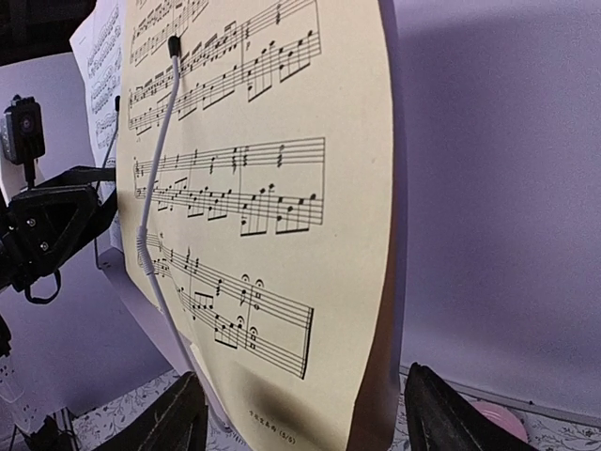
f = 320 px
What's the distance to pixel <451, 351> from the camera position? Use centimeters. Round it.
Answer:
59
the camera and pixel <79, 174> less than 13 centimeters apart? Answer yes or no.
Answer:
no
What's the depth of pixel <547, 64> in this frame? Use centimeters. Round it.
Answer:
32
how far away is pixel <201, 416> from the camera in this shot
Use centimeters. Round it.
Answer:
9
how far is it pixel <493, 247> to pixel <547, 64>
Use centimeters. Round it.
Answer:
31
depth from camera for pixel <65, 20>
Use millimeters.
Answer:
2276
